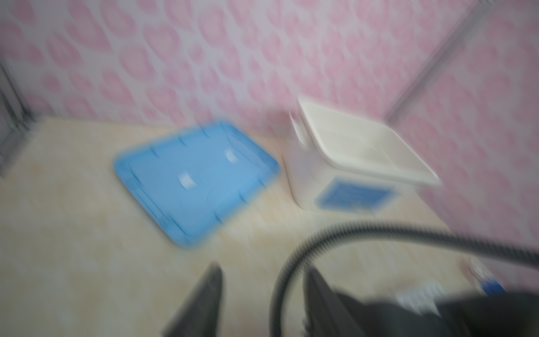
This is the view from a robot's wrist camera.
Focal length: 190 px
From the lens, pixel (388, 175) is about 40.8cm away.
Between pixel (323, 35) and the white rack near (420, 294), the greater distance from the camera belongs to pixel (323, 35).
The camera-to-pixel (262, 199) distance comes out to 45.9cm.
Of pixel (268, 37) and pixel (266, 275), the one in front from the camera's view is pixel (266, 275).
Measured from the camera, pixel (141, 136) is 47.0cm away.
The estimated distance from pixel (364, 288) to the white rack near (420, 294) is 9.8cm.
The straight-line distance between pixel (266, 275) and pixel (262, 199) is 16.2cm.
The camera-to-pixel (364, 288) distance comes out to 38.7cm.
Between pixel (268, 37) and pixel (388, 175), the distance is 43.1cm.
